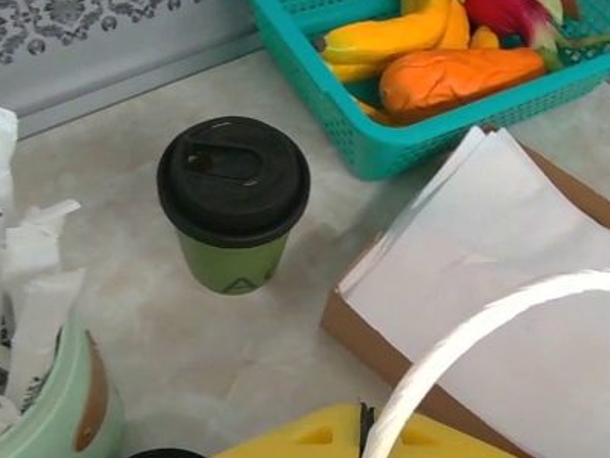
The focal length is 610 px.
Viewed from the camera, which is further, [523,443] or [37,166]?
[37,166]

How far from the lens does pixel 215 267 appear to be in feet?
1.25

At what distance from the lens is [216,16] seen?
0.57 meters

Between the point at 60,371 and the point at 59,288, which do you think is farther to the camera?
the point at 60,371

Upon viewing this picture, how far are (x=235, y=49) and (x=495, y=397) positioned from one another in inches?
15.47

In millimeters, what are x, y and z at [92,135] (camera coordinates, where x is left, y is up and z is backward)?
(170, 76, -501)

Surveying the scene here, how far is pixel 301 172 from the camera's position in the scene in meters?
0.36

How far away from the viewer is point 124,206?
1.540 feet

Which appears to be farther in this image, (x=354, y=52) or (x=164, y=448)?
(x=354, y=52)

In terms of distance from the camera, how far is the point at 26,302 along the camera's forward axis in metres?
0.20

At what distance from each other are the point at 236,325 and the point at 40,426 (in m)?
0.19

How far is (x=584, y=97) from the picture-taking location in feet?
1.95

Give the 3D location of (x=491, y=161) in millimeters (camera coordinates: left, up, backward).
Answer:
(-146, 53, -460)

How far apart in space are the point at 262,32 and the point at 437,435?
51.7 cm

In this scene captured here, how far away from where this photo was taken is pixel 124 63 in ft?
1.79

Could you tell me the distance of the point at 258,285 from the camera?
42.2 cm

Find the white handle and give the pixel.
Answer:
(555, 288)

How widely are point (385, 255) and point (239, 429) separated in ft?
0.49
